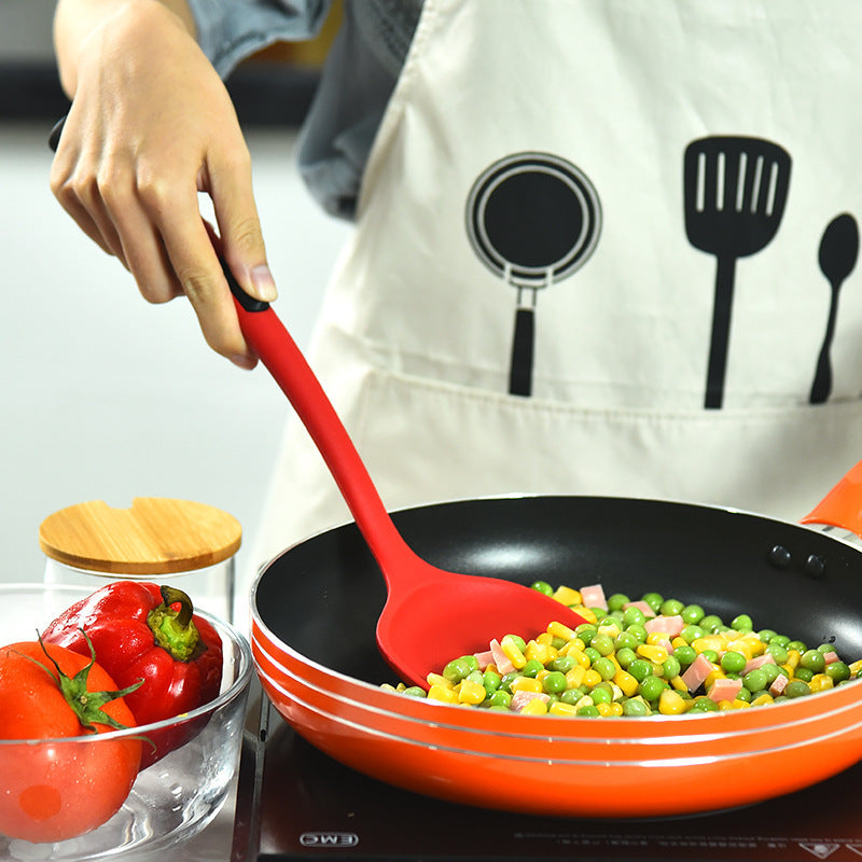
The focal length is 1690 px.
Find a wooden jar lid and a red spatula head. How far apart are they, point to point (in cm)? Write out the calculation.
Wooden jar lid: at (140, 536), depth ~ 83.6 cm
Red spatula head: at (457, 617), depth ~ 79.9 cm
Offset in the image plane ~ 16.0 cm
Depth offset = 83.6 - 79.9 = 3.7 cm
Total distance = sqrt(offset in the image plane**2 + depth offset**2) = sqrt(16.0**2 + 3.7**2) = 16.4 cm
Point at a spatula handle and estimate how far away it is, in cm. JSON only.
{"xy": [318, 422], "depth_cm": 80.5}
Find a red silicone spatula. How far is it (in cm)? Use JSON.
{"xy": [409, 582], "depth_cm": 79.2}
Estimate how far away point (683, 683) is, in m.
0.76
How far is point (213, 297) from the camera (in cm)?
78.5
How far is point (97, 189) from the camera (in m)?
0.81
